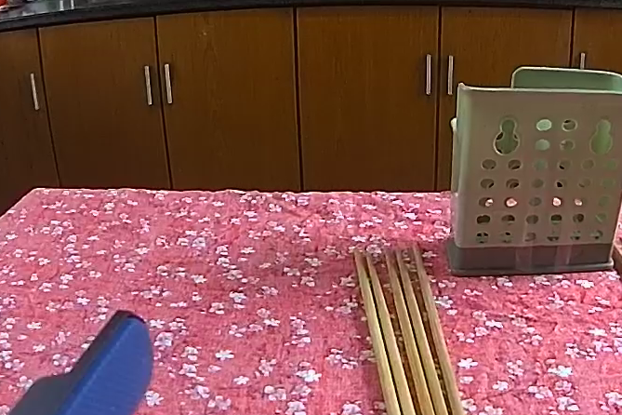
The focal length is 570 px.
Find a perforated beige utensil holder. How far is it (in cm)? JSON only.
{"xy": [542, 149], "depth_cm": 38.6}
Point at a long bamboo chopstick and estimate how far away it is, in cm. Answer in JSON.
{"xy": [377, 333], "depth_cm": 34.6}
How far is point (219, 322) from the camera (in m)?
0.357
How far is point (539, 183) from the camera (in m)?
0.398
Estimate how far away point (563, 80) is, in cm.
42.7
